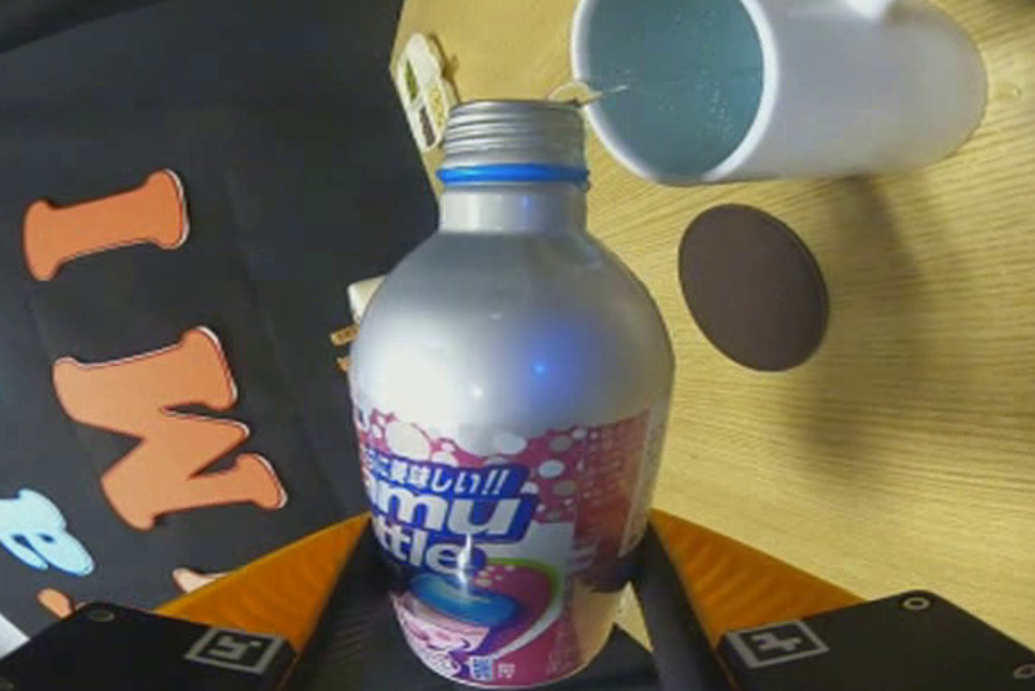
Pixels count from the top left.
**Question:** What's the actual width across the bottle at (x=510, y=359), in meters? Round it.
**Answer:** 0.06 meters

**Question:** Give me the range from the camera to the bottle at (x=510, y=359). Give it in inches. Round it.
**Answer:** Close to 4 inches.

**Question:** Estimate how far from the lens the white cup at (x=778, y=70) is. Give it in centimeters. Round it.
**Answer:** Estimated at 8 centimeters.

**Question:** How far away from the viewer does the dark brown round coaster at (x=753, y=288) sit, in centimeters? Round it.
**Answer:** I'd estimate 20 centimeters.

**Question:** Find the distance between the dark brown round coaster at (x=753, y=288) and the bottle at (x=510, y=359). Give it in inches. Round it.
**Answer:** They're about 6 inches apart.

